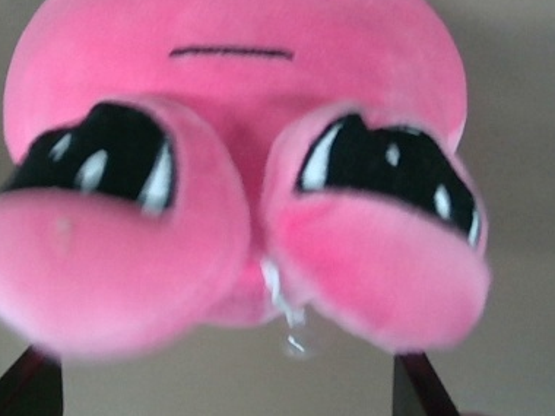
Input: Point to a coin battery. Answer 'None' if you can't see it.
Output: None
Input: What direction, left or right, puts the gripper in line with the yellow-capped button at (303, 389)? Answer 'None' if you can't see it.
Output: None
